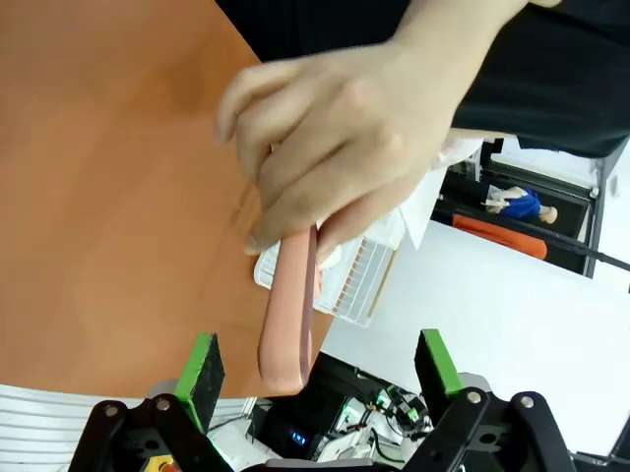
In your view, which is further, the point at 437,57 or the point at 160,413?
the point at 437,57

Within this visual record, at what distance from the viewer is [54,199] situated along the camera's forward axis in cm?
32.9

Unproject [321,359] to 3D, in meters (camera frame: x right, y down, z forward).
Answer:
(0.039, 0.652, 1.905)

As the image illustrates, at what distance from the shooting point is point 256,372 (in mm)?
793

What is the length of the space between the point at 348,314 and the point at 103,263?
721mm

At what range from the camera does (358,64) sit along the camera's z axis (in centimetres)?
20.7

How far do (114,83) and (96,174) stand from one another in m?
0.11

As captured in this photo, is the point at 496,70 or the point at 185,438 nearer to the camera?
the point at 185,438

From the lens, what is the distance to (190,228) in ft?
1.72

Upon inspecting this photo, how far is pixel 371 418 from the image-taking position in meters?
1.86

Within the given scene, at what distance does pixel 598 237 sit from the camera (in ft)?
12.02

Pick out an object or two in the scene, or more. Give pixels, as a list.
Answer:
- pink handle (287, 315)

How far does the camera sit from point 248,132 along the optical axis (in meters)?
0.21

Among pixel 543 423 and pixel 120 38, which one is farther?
pixel 120 38

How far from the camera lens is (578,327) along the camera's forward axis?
1.36 metres

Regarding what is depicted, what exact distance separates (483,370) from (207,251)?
1465 mm

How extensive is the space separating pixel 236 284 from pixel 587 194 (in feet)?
17.29

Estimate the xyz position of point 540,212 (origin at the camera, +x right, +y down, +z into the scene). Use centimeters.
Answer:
(222.7, -28.2, 302.1)
